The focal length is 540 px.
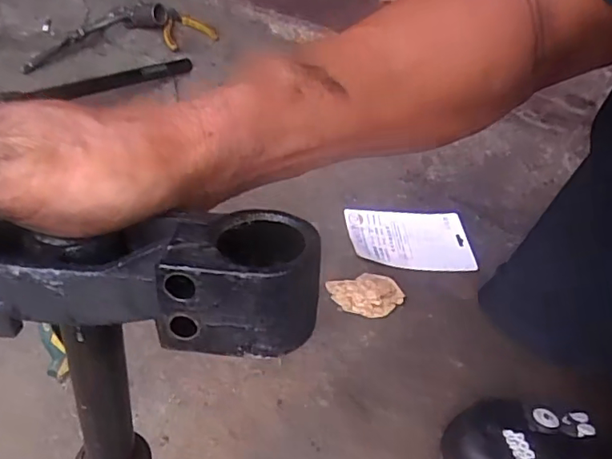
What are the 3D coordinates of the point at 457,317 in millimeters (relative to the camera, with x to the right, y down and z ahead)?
(173, 101, 630)

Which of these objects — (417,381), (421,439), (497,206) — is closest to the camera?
(421,439)

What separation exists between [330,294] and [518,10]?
1.351ft

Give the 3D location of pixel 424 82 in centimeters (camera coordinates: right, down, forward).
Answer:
(6.0, -7.4, 27.6)

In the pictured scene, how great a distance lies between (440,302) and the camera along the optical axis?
647 millimetres

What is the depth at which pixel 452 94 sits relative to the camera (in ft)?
0.922

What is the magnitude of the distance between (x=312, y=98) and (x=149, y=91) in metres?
0.786

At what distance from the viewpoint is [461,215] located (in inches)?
30.83

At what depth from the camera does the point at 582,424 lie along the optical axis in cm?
48.1

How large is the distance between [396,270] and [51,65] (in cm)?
72.5

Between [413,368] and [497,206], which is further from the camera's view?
[497,206]

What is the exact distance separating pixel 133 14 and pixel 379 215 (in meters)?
0.672

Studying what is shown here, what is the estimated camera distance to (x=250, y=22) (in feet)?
3.623

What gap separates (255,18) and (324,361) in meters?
0.795

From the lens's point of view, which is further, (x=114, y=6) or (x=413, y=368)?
(x=114, y=6)

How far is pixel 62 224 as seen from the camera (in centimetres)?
18.0

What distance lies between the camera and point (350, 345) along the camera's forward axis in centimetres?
59.6

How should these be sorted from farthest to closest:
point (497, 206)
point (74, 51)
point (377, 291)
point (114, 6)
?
point (114, 6) > point (74, 51) > point (497, 206) > point (377, 291)

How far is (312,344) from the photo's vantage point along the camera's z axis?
0.587 metres

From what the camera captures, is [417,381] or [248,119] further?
[417,381]

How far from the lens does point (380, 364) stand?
584mm

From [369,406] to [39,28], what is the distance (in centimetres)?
99.4

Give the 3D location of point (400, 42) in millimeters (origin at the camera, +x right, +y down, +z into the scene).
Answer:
(48, -94, 277)
